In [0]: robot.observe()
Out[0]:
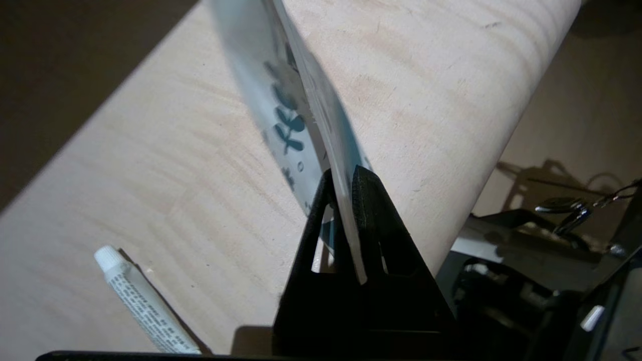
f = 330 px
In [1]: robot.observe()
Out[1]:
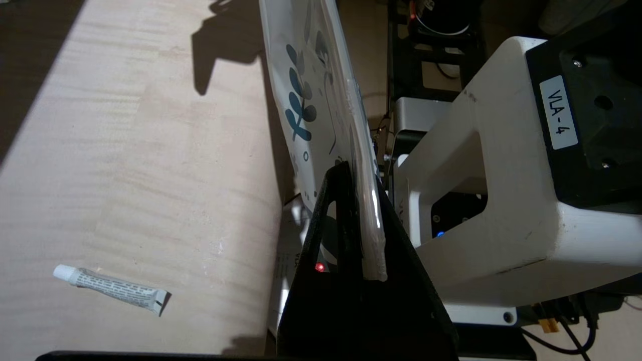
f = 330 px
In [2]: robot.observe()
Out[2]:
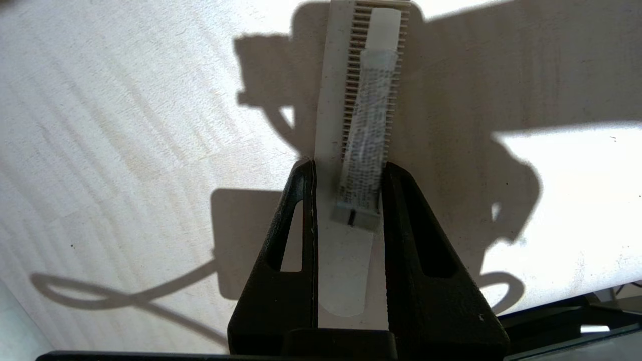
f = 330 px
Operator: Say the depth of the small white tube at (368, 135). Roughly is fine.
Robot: Looking through the camera, the small white tube at (368, 135) is about 4in away.
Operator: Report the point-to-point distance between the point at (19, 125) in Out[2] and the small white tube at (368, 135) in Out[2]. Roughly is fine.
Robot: The direct distance between the point at (19, 125) in Out[2] and the small white tube at (368, 135) in Out[2] works out to 5in.
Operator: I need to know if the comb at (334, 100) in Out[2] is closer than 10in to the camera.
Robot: Yes.
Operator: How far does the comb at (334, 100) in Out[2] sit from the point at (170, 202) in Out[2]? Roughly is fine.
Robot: The Euclidean distance from the point at (170, 202) in Out[2] to the comb at (334, 100) in Out[2] measures 3in.
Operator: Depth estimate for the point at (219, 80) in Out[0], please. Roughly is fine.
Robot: The point at (219, 80) in Out[0] has a depth from the camera of 7in.
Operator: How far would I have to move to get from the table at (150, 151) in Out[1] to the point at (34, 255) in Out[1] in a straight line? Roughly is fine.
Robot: Going straight from the table at (150, 151) in Out[1] to the point at (34, 255) in Out[1] covers 4in.
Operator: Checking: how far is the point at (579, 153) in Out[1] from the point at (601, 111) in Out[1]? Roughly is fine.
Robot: The point at (579, 153) in Out[1] and the point at (601, 111) in Out[1] are 1in apart.
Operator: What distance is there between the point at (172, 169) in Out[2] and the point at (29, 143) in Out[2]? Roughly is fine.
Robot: Measured in 3D, the distance from the point at (172, 169) in Out[2] to the point at (29, 143) in Out[2] is 2in.
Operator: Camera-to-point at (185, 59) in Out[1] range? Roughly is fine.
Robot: The estimated depth of the point at (185, 59) in Out[1] from the camera is 12in.
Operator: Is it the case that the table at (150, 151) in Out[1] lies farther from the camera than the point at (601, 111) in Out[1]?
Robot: Yes.
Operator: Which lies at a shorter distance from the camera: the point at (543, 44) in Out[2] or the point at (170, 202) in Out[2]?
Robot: From the camera's viewpoint, the closer of the point at (543, 44) in Out[2] and the point at (170, 202) in Out[2] is the point at (543, 44) in Out[2].
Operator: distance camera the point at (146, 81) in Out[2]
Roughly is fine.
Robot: From where the picture was taken, the point at (146, 81) in Out[2] is about 4in away.
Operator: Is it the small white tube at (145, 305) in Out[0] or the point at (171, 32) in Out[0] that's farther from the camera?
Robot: Between the small white tube at (145, 305) in Out[0] and the point at (171, 32) in Out[0], the greater distance from the camera belongs to the point at (171, 32) in Out[0].
